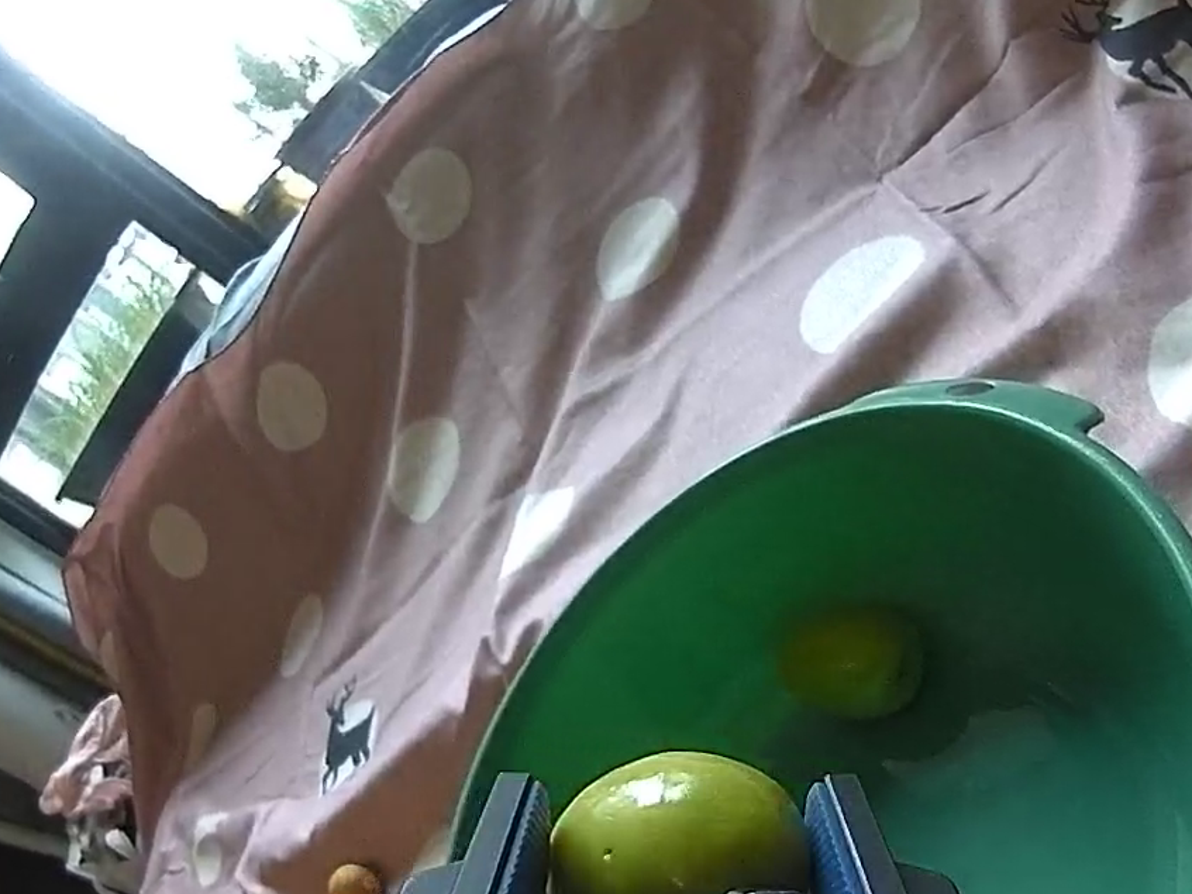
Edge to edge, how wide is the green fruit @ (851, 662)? 3.2 cm.
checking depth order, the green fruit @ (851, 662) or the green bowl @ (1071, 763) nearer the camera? The green bowl.
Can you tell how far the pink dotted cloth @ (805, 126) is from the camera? 42.8 cm.
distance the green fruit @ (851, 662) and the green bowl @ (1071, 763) 6.9 cm.
